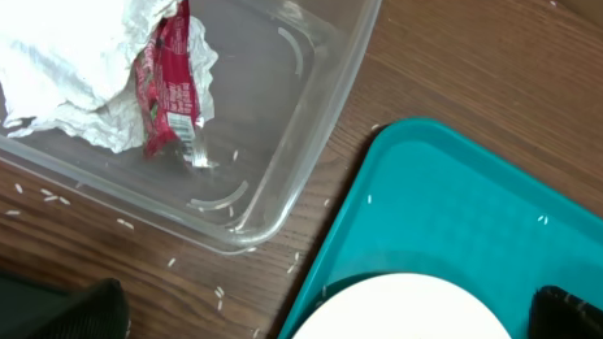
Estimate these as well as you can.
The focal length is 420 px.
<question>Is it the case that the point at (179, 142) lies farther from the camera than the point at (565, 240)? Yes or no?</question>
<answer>No</answer>
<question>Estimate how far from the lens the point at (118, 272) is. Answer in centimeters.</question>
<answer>Around 26.9cm</answer>
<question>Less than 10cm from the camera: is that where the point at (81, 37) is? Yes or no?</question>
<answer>No</answer>
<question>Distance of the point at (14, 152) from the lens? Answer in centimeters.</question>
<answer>Around 26.7cm</answer>
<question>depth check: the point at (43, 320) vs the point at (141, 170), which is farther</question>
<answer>The point at (141, 170)</answer>
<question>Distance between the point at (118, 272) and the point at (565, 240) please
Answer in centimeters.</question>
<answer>Around 34.2cm</answer>
